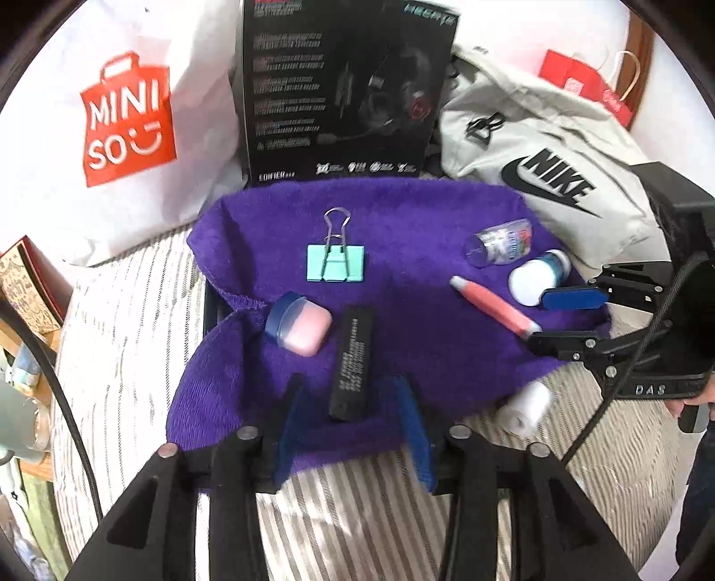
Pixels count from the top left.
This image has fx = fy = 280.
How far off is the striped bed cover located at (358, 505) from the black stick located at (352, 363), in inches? ~3.4 inches
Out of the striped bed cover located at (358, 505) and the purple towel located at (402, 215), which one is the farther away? The purple towel
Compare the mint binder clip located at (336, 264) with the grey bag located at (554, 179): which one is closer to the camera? The mint binder clip
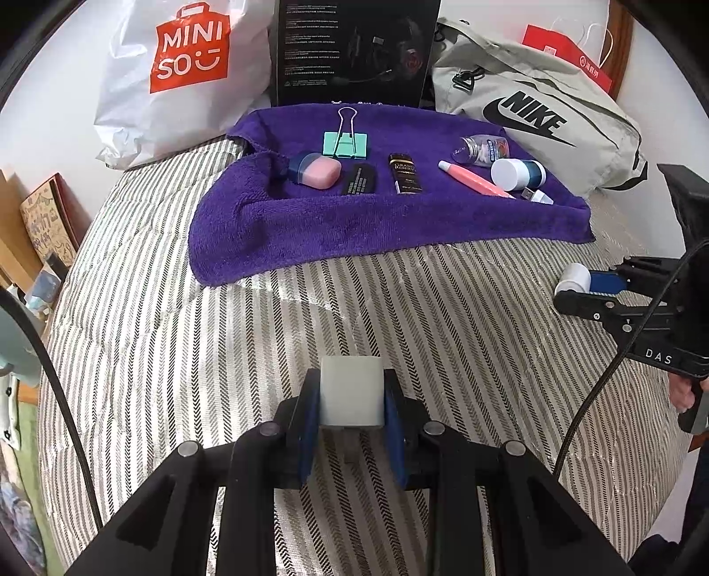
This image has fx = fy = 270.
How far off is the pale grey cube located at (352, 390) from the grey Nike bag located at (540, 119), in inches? ~16.6 inches
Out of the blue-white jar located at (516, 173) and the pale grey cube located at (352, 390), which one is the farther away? The blue-white jar
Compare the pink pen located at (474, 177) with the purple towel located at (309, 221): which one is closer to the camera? The purple towel
